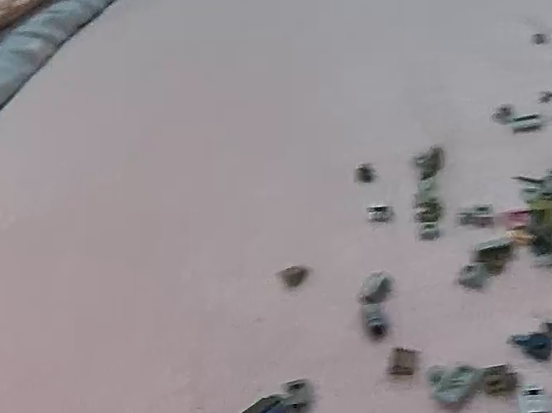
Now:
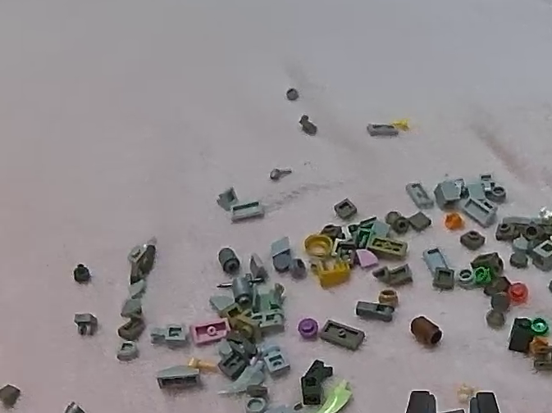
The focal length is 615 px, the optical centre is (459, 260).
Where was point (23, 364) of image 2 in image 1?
[311, 248]
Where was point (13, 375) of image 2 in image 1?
[297, 259]
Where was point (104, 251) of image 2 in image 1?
[382, 158]
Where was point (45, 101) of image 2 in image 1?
[277, 51]
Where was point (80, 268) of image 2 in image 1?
[363, 169]
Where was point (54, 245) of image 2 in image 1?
[325, 155]
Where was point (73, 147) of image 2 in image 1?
[323, 83]
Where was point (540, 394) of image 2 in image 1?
out of view
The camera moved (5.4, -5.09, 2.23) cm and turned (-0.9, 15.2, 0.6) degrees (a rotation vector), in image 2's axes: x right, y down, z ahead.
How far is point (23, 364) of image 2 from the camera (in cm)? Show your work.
Same point in image 1: (311, 248)
Lens distortion: too large to triangulate
Depth by eye ≈ 20.8 cm
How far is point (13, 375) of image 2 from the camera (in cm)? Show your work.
Same point in image 1: (297, 259)
Lens distortion: too large to triangulate
Depth by eye ≈ 20.3 cm
